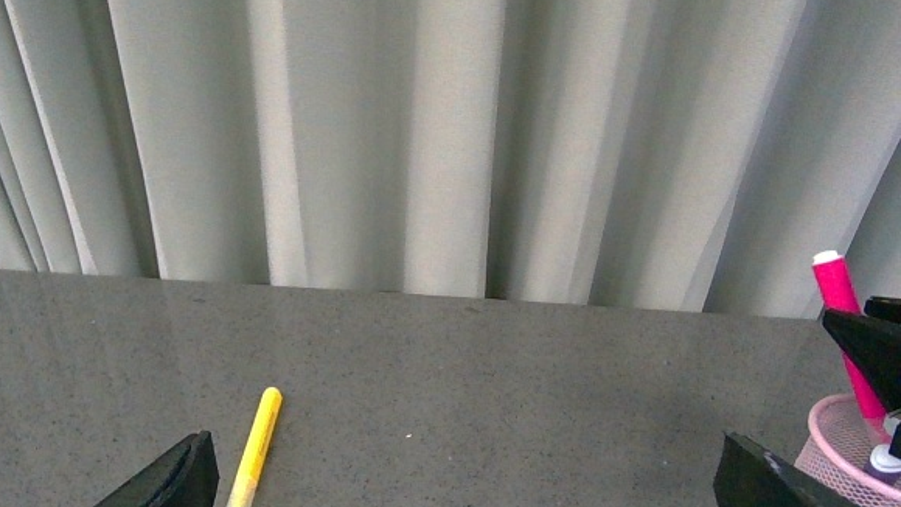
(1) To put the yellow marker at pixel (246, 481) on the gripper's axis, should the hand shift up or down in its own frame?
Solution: down
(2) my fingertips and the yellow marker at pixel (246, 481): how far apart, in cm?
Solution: approx. 34.5cm
